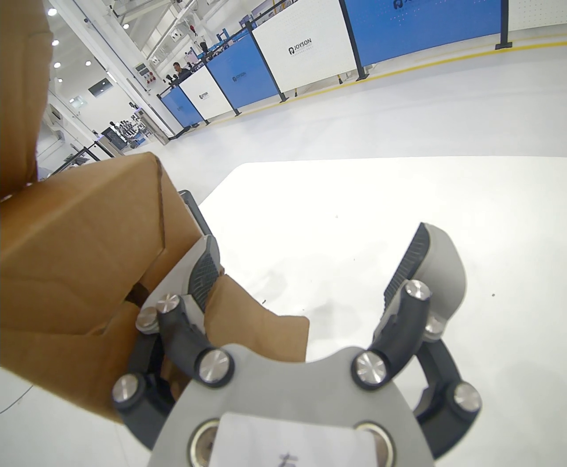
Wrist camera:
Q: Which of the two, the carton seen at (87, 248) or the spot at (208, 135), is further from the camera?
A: The spot at (208, 135).
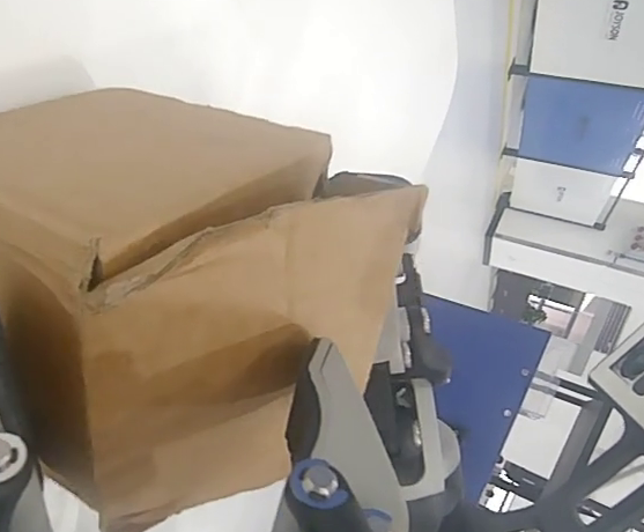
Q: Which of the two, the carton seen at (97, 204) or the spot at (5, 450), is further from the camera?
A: The carton seen at (97, 204).
